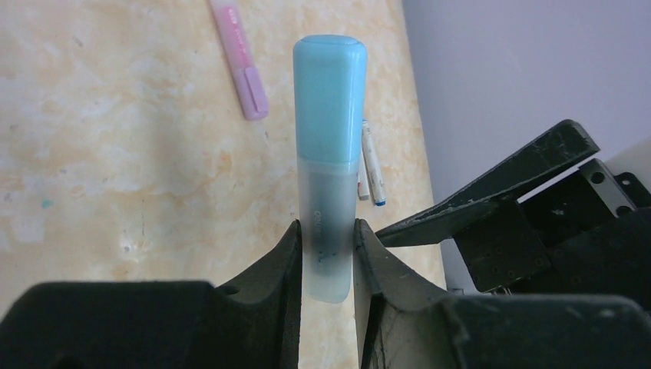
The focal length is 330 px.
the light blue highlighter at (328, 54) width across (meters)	0.022
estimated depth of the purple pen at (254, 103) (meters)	0.298
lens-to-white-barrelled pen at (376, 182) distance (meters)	0.449
